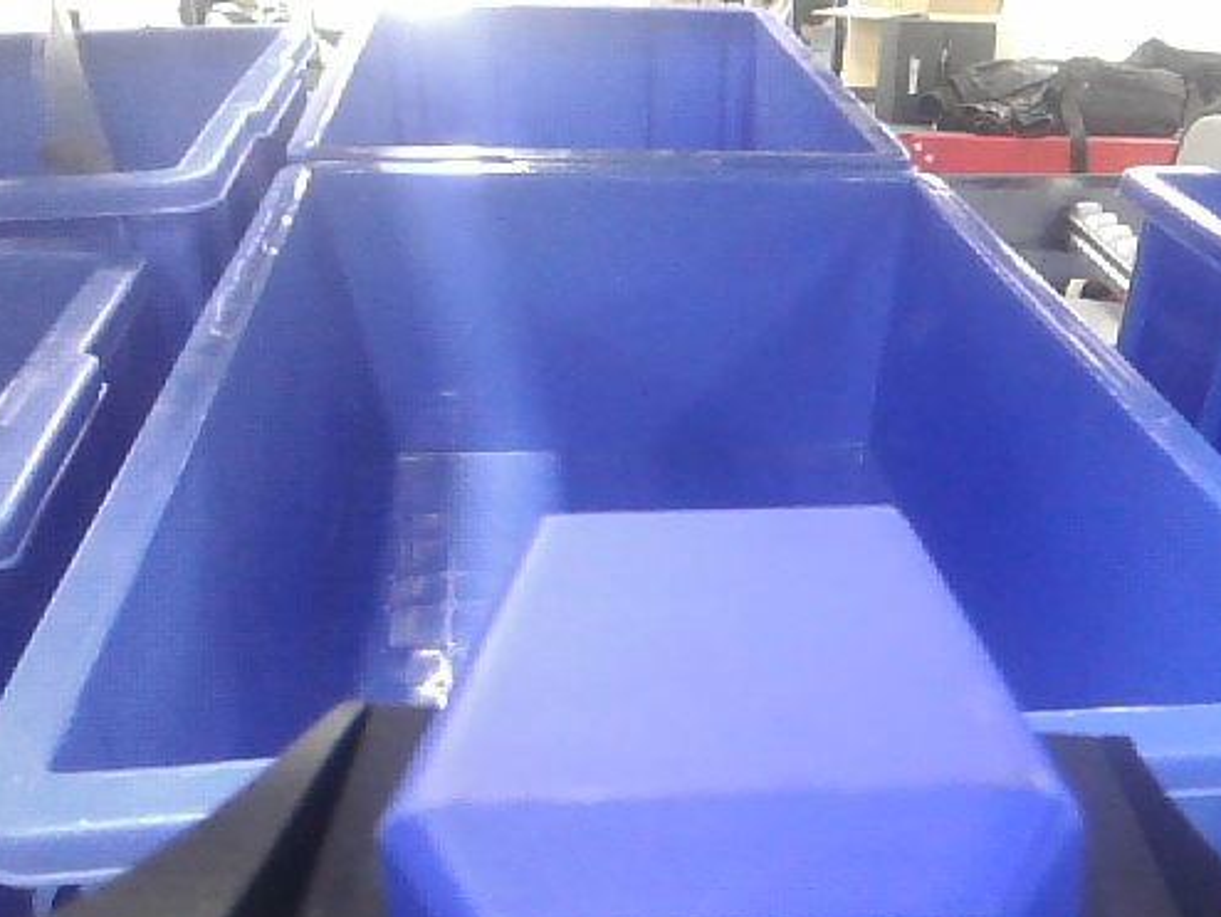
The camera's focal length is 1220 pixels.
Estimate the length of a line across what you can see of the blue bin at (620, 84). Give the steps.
True size: about 34.5 cm
Edge pixels: (326, 81), (842, 88)
Size in pixels = sqrt((842 - 326)^2 + (88 - 81)^2) = 516 px
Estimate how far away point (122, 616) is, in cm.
32.9
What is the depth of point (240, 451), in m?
0.456
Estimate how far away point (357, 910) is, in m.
0.088
